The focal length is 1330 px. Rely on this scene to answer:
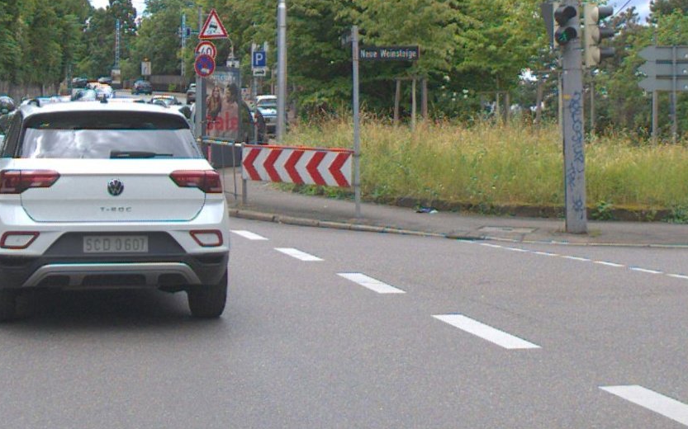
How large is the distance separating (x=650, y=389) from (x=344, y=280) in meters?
5.06

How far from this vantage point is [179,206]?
8805 mm

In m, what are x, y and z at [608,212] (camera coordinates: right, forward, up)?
(4.09, 21.08, 0.04)

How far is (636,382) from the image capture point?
7.71 m

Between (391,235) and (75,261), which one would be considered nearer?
(75,261)

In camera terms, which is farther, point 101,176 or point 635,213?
point 635,213

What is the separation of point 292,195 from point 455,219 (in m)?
3.75

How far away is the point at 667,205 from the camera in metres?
21.3

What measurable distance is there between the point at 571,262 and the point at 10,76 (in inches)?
2481

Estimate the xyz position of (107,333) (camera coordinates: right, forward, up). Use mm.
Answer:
(-1622, 9163, -780)

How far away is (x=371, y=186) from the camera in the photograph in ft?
74.2

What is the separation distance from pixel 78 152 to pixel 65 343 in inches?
49.9

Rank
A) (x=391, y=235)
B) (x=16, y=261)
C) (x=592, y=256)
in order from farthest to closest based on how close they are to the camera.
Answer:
1. (x=391, y=235)
2. (x=592, y=256)
3. (x=16, y=261)

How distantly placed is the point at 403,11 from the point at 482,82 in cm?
1049

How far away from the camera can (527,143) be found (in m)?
24.8

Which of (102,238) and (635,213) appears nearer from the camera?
(102,238)

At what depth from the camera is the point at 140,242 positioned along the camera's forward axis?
8696 millimetres

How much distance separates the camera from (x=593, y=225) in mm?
19631

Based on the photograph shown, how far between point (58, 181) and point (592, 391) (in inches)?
142

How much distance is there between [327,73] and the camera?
40.9 m

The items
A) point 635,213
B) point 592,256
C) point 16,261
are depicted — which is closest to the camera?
point 16,261

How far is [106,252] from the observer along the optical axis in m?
8.71

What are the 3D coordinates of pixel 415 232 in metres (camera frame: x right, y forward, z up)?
(1.01, 18.96, -0.23)
